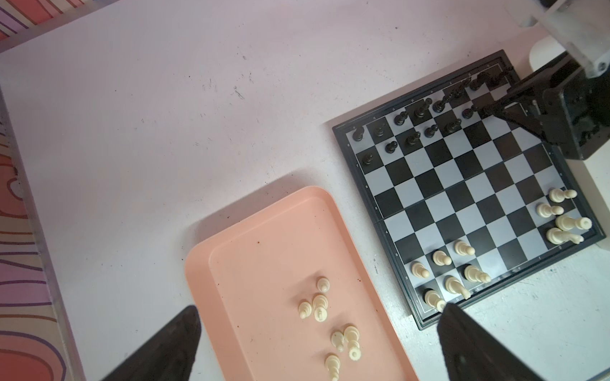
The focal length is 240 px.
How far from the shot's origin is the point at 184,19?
1.189ft

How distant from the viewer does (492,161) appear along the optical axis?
28.8 cm

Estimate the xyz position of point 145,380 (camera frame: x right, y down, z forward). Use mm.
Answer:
(-43, 48, 69)

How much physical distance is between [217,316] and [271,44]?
348 millimetres

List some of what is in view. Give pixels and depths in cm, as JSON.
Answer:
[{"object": "pink tray", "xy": [269, 233], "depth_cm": 31.6}, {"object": "board", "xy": [456, 180], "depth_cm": 28.8}]

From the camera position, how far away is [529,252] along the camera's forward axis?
275 mm

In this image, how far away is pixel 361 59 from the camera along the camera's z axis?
1.100ft

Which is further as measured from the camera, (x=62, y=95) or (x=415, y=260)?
(x=62, y=95)

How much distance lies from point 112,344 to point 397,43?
53.1cm

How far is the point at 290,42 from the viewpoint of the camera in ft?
1.137

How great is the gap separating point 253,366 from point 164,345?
0.902 ft

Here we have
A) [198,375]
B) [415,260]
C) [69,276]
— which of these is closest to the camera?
[415,260]

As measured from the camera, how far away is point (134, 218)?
0.335 metres

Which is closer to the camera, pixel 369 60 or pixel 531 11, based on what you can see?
pixel 531 11

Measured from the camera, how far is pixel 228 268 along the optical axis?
12.46 inches

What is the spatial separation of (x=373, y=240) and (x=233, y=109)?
25.4 cm

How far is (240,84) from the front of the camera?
345 mm

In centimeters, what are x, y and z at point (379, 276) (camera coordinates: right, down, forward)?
(9.6, 10.2, 30.4)
